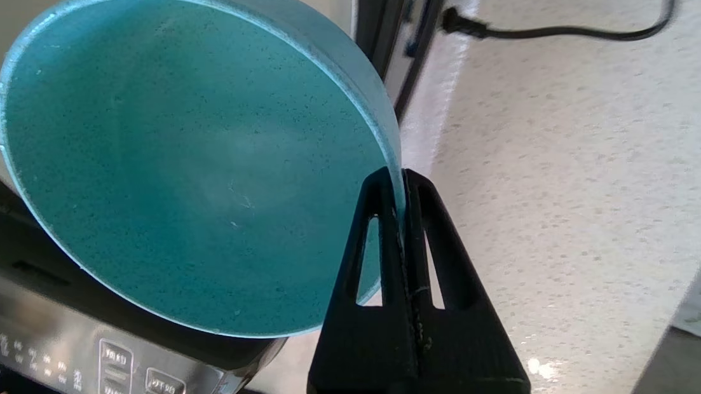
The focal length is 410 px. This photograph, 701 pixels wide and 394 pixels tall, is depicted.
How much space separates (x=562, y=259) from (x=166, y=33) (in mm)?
375

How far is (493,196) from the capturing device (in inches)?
14.79

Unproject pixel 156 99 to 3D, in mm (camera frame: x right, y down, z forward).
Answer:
(-71, -36, 151)

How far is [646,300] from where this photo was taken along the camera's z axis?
37.5 centimetres

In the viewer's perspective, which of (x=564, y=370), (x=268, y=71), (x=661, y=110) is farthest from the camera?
(x=564, y=370)

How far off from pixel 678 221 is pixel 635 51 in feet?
0.502

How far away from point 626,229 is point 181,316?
1.232 ft

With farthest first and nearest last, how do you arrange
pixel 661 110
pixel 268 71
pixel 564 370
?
1. pixel 564 370
2. pixel 661 110
3. pixel 268 71

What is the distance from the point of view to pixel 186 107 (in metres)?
0.156

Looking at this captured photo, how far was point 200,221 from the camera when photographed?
6.75 inches

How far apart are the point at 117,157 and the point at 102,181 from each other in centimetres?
1.0

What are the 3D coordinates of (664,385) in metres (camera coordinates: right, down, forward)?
(0.354, 0.212, 0.446)

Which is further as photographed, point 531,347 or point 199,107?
point 531,347

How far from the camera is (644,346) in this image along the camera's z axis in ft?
1.269

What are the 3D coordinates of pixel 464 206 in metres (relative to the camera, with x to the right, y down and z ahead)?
(0.108, 0.009, 0.383)

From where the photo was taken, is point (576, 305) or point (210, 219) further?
point (576, 305)

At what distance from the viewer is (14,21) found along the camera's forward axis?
0.813ft

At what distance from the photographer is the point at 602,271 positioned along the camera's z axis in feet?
1.234

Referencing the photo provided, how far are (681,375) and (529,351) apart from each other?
0.235 meters

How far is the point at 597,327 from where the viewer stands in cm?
39.2

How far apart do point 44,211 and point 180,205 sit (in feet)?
0.151

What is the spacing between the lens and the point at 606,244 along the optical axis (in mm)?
368
